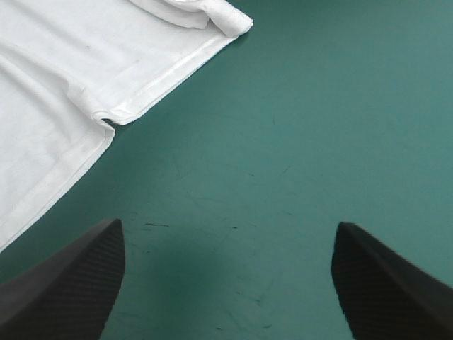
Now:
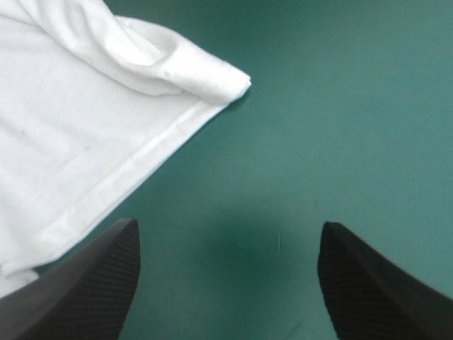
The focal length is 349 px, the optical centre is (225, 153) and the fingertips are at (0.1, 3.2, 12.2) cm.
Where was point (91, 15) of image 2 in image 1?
out of view
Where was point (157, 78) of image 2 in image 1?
[197, 10]
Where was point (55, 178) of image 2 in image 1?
[115, 78]
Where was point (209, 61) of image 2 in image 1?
[228, 5]
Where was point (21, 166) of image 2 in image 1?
[87, 69]
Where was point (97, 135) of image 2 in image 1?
[144, 52]
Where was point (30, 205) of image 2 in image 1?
[97, 95]
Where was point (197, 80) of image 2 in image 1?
[222, 14]
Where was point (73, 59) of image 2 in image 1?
[124, 1]
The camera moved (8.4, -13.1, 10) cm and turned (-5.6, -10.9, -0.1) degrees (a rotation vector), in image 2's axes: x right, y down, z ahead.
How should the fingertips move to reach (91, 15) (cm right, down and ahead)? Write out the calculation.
Same point in image 1: out of view, so can't triangulate
Depth by eye ≈ 28.3 cm
Right of the camera ≈ -10.7 cm
Down from the camera ≈ -11.1 cm
From the fingertips = (right, down, depth) − fingertips = (-10.7, -11.1, 28.3) − (0.1, 3.2, 12.2) = (-10.8, -14.3, 16.1) cm
Between the fingers? no
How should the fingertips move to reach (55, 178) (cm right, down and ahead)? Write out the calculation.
Same point in image 1: (115, 78)
Lens distortion: small
Corrected for the turn = (115, 78) rotated by (5.6, 10.9, 0.1) degrees = (183, 45)
Shift in y = 45 − 178 = -133 px
Pixels from centre = 45 − 153 = -108 px
Depth = (focal length × move down − pixels from centre × move ahead) ÷ shift = (349 × (-13.1) − (-108) × 10) ÷ (-133) = (-4571.9 − (-1080)) ÷ (-133) = -3491.9 ÷ (-133) = 26.3 cm
Right of the camera ≈ -12.6 cm
Down from the camera ≈ 1.8 cm
From the fingertips = (right, down, depth) − fingertips = (-12.6, 1.8, 26.3) − (0.1, 3.2, 12.2) = (-12.7, -1.4, 14.1) cm
Between the fingers? no
